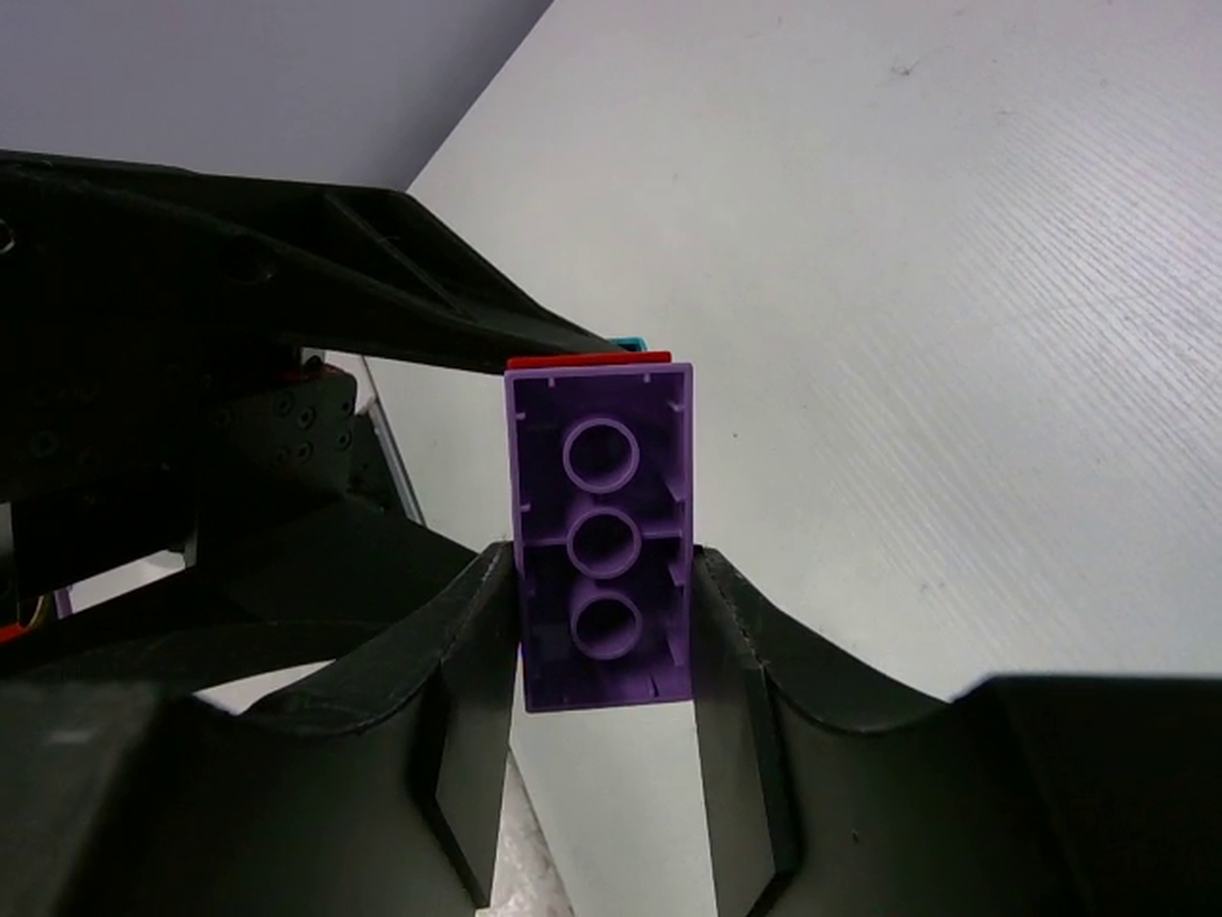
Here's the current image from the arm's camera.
Input: Is the breadth of the purple brick at x=600, y=434 smaller than 2.6 in? Answer in JSON.
Output: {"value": true}
